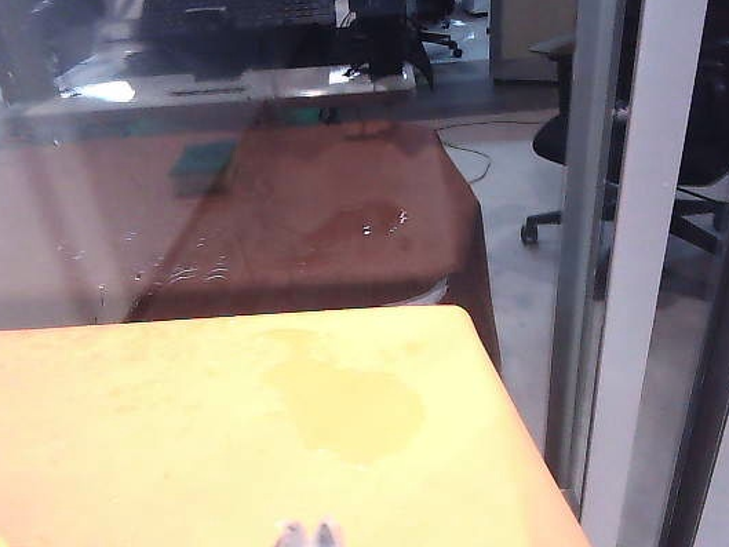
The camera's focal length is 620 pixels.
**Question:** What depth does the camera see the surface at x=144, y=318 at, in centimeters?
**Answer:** Depth: 53 cm.

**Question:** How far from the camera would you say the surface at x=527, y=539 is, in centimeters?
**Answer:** Roughly 31 cm.

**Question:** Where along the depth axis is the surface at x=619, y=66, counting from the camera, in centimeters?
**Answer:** That's 48 cm.

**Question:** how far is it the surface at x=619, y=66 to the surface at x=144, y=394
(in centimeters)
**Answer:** It comes to 42 cm.

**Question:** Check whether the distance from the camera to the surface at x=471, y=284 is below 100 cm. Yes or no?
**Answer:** Yes

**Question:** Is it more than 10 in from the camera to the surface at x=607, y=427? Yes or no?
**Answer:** Yes

